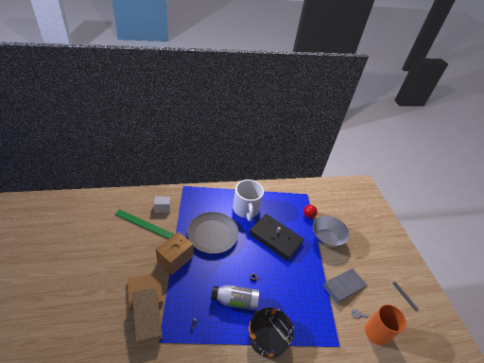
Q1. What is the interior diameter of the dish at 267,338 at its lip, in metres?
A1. 0.092 m

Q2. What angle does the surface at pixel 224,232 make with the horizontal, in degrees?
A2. 1°

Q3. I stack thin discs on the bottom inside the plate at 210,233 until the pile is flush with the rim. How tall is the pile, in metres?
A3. 0.013 m

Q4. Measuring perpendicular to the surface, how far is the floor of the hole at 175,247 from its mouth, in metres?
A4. 0.005 m

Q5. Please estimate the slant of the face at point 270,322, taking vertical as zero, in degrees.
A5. 90°

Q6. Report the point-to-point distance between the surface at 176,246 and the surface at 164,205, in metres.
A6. 0.153 m

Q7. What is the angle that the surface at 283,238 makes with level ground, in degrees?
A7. 1°

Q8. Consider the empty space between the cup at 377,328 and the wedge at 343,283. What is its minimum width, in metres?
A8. 0.065 m

